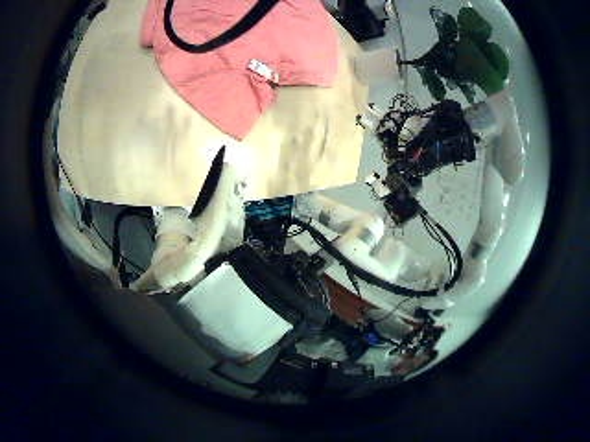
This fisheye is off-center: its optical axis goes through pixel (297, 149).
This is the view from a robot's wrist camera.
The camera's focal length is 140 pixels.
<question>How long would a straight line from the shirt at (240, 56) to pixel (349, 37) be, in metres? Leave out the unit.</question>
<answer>0.592</answer>
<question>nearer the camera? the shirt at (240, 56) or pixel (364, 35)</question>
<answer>shirt at (240, 56)</answer>
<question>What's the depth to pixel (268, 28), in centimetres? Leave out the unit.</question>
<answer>30.4</answer>
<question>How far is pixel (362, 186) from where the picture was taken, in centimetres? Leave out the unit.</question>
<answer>114.6</answer>
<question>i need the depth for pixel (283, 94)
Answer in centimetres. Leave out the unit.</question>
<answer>38.0</answer>
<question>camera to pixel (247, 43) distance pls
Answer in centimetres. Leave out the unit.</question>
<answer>27.9</answer>
